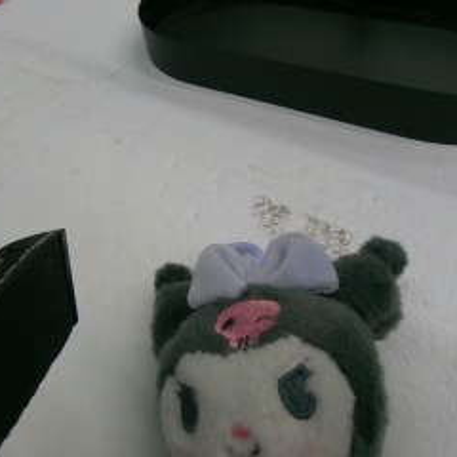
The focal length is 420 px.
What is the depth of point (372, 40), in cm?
29.9
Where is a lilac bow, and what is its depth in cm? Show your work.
Location: (235, 265)
Endpoints: (193, 276), (328, 260)
Size in the image = sqrt((328 - 193)^2 + (276 - 260)^2) = 136 px
Physical size ≈ 4.3 cm
Depth = focal length * physical size / size in the image = 420 * 4.3 / 136 = 13.3 cm
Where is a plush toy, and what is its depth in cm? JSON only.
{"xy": [271, 318], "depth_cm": 10.9}
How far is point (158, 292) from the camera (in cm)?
15.5
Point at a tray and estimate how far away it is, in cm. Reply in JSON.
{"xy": [452, 71], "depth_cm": 26.5}
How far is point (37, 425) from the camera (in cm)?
14.6
